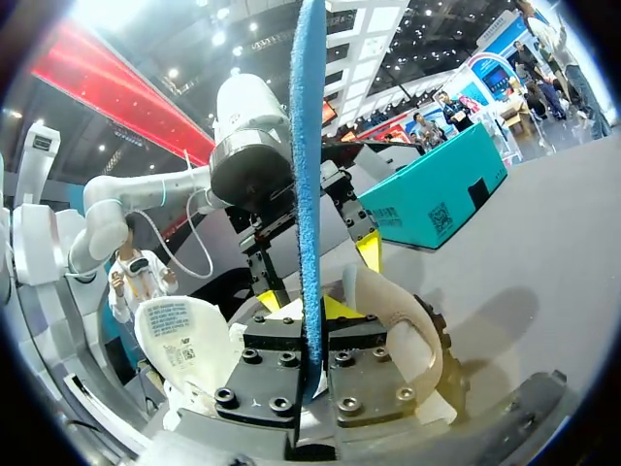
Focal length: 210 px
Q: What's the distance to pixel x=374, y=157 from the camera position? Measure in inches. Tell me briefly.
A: The camera is 30 inches from pixel x=374, y=157.
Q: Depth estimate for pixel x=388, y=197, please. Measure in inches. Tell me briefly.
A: Pixel x=388, y=197 sits about 15 inches away.
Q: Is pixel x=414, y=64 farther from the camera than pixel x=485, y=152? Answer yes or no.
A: Yes.
